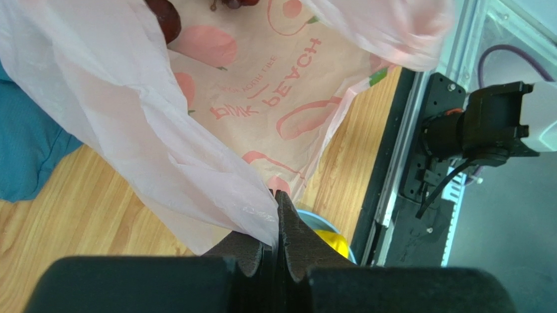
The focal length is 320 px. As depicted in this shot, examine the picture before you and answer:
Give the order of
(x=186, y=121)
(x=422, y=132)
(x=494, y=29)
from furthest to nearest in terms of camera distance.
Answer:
(x=494, y=29) > (x=422, y=132) > (x=186, y=121)

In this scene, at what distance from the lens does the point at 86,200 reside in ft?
1.051

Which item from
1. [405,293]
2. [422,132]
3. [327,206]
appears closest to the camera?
[405,293]

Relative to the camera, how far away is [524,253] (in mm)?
541

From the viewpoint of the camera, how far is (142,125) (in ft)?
0.404

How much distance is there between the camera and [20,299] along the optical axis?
11.61 inches

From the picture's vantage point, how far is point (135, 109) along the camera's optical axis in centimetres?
12.4

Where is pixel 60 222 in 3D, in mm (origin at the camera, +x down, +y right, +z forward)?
(64, -213, 311)

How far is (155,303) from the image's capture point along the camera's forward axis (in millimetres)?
30

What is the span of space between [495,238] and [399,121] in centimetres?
25.5

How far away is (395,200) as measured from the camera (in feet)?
1.487

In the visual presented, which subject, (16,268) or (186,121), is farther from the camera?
(16,268)

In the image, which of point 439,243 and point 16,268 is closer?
point 16,268

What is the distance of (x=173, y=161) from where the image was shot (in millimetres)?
114

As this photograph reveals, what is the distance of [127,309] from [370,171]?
438 mm

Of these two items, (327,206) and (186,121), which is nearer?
(186,121)

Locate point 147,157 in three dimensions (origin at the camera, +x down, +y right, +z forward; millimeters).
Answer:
(0, -50, 123)

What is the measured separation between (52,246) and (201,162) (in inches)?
11.18

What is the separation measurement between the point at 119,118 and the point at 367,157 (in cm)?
36.9

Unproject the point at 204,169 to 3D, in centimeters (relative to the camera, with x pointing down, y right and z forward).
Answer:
(0.4, -2.6, 11.3)

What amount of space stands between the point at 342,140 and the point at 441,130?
0.446 ft

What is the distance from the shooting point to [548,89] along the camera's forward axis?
0.322m
